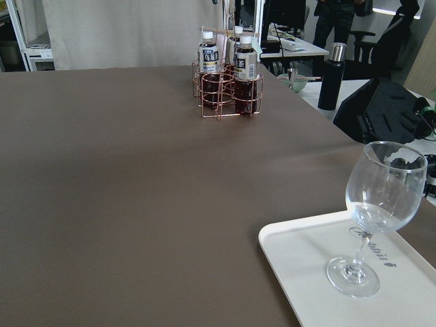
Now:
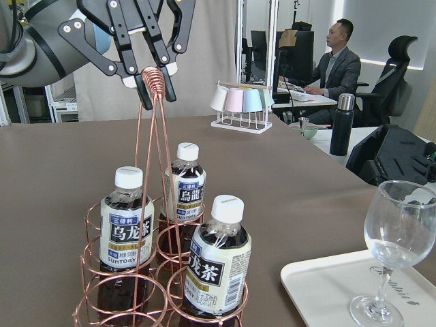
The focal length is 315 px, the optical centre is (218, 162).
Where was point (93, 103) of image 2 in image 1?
[69, 50]
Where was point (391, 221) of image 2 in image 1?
[374, 184]
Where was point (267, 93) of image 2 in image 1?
[255, 41]
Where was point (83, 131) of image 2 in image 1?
[56, 81]
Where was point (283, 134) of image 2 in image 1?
[270, 86]
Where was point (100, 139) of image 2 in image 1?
[75, 91]
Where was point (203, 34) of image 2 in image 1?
out of view
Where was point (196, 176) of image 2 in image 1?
moved
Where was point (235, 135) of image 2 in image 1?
hidden
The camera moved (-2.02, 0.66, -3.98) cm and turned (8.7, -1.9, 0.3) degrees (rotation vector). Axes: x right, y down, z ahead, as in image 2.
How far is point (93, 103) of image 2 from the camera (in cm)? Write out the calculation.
In image 1: (69, 50)
Lens distortion: small
With the camera's turn undone = (69, 50) rotated by (-8.7, 1.9, -0.3) degrees = (87, 103)
Shift in x = 87 - 93 = -6 px, too small to triangulate
Depth: about 191.9 cm
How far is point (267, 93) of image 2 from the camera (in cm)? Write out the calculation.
In image 1: (255, 41)
Lens distortion: small
With the camera's turn undone = (255, 41) rotated by (-8.7, 1.9, -0.3) degrees = (263, 93)
Shift in x = 263 - 267 = -4 px, too small to triangulate
Depth: about 126.6 cm
